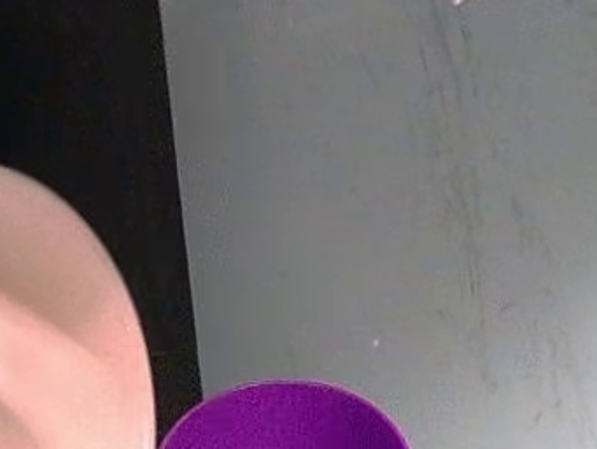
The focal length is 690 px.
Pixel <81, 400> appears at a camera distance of 23.6 cm.
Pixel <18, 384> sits 23.8 cm from the camera.
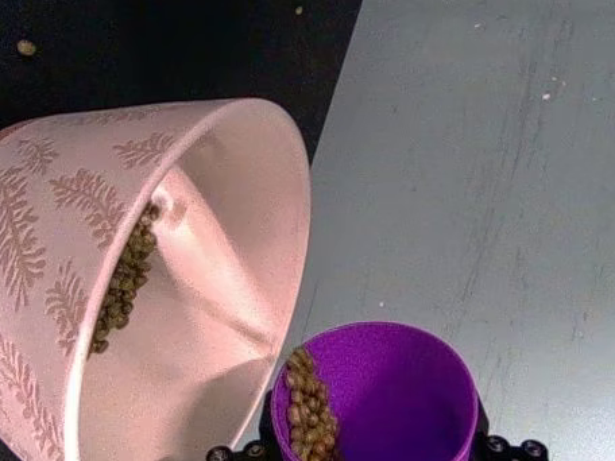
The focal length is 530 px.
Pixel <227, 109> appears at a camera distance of 14.1 cm.
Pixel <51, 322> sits 11.6 cm from the camera.
